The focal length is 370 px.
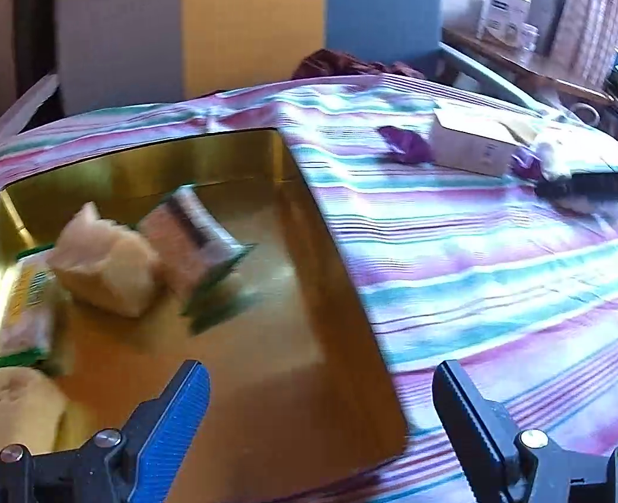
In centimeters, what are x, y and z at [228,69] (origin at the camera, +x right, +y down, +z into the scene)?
(-22.1, -49.2, 88.4)

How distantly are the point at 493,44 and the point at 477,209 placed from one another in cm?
113.4

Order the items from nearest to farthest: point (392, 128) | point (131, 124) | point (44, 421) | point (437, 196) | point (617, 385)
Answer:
point (44, 421) < point (617, 385) < point (437, 196) < point (392, 128) < point (131, 124)

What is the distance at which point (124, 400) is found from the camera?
184mm

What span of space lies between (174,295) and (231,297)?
41 mm

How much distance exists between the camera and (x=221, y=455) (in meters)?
0.17

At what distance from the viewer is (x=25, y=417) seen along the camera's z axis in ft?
0.44

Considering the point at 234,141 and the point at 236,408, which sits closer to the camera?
the point at 236,408

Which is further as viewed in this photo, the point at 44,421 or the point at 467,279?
the point at 467,279

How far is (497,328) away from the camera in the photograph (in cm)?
23.2

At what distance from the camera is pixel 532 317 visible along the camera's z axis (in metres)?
0.24

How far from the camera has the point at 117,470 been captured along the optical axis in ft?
0.21

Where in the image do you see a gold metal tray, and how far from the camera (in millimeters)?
(330, 343), 218 millimeters

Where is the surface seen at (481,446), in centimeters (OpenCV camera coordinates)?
(4.2, 4.7, 7.2)

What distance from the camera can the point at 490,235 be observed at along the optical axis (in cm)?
31.0

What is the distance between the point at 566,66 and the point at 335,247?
1.78 meters

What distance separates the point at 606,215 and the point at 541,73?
30.71 inches

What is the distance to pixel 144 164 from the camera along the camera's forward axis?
29.5cm

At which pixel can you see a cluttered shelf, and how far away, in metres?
[519, 46], 1.099 metres
